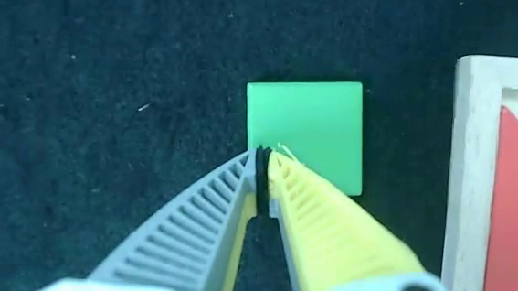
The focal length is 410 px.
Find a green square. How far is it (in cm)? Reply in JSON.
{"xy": [313, 117], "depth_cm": 12.5}
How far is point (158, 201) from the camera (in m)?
0.13
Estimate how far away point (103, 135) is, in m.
0.13
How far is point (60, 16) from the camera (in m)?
0.13
